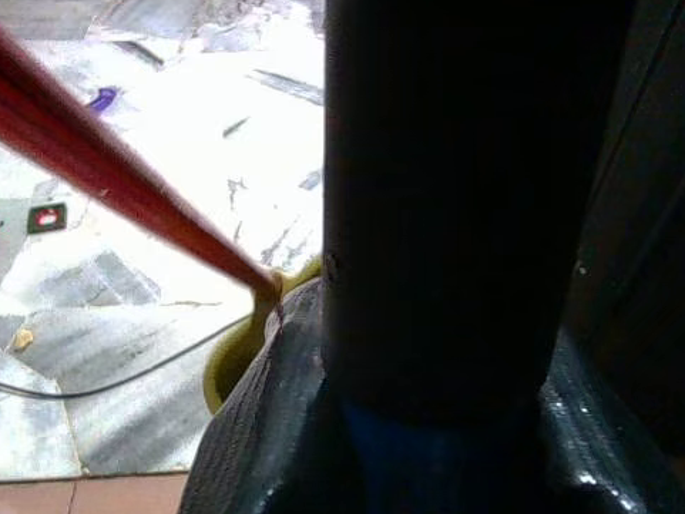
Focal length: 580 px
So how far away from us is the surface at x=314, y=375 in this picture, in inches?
about 2.5 inches
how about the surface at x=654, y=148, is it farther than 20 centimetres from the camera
yes
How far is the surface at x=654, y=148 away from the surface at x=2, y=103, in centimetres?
about 51.9 centimetres
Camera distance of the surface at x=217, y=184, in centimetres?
about 132.3 centimetres
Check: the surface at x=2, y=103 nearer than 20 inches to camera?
yes
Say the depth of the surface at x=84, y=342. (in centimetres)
about 103.2 centimetres
